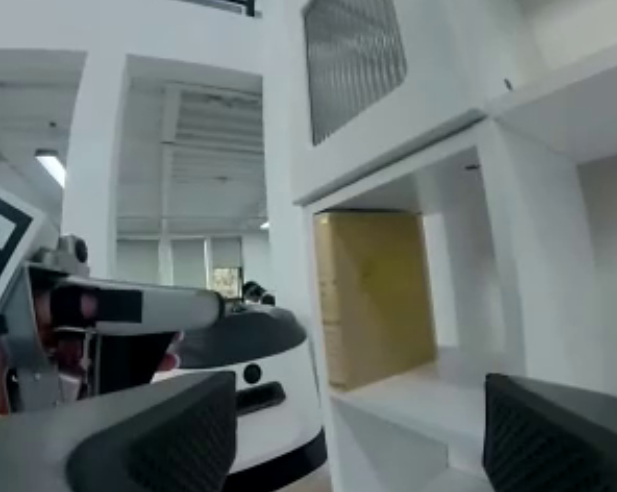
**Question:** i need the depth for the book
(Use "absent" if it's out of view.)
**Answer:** From the look of it, the book is 40.4 centimeters from the camera.

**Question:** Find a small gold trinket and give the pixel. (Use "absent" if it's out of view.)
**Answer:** absent

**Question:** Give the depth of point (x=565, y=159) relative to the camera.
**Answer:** Point (x=565, y=159) sits 27.4 centimeters from the camera.

